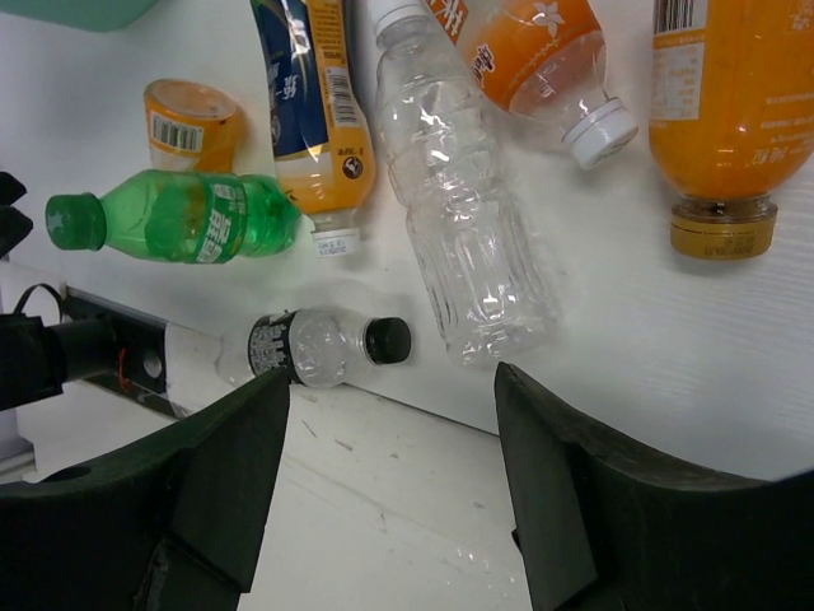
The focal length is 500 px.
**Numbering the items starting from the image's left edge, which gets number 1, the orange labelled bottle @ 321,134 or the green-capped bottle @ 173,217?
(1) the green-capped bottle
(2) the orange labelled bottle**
1

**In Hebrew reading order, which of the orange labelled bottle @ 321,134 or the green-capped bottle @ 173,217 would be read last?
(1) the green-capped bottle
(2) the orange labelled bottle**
1

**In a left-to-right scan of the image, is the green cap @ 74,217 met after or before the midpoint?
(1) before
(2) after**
1

